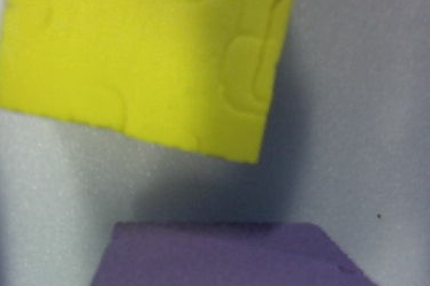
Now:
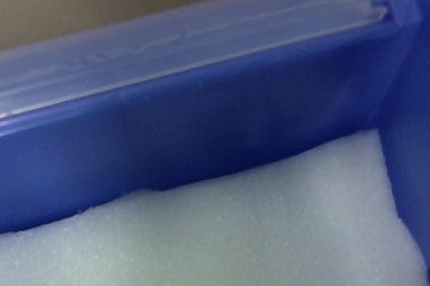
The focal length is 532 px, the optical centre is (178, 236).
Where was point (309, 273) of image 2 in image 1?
out of view
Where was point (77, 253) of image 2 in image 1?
out of view
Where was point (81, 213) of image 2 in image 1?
out of view
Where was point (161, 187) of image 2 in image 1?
out of view
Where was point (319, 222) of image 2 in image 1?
out of view
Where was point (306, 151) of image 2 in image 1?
out of view
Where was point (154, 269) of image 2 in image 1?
out of view
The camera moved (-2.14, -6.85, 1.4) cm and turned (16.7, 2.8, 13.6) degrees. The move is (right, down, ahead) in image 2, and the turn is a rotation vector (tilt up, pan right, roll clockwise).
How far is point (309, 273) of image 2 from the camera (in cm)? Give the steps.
In image 1: out of view, so can't triangulate
Depth ≈ 17.8 cm
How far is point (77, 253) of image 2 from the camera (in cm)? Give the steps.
In image 1: out of view, so can't triangulate
Depth ≈ 17.4 cm
